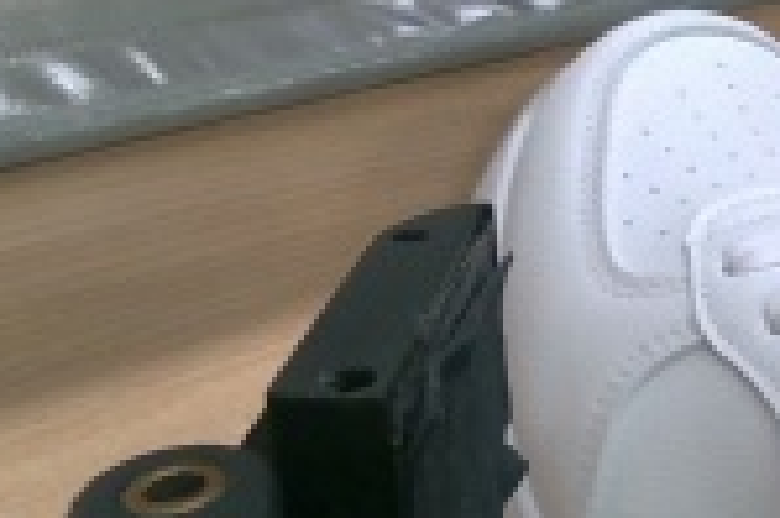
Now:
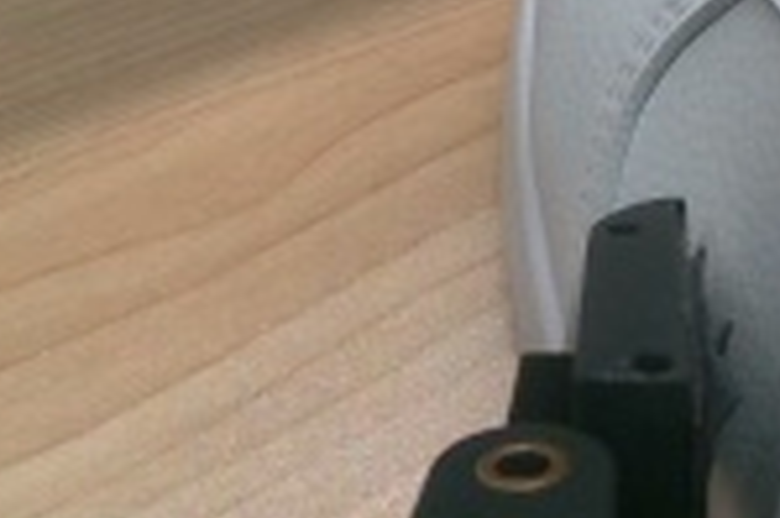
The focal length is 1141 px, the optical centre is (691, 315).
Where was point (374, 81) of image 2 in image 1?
hidden
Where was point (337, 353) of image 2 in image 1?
out of view
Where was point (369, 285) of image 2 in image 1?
out of view
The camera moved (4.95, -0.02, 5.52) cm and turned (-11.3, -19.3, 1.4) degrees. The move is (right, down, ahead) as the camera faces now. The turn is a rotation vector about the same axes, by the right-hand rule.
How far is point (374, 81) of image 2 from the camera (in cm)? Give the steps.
Match in image 1: hidden, so can't triangulate
Depth ≈ 17.6 cm
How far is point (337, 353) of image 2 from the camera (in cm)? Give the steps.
Match in image 1: out of view, so can't triangulate
Depth ≈ 15.7 cm
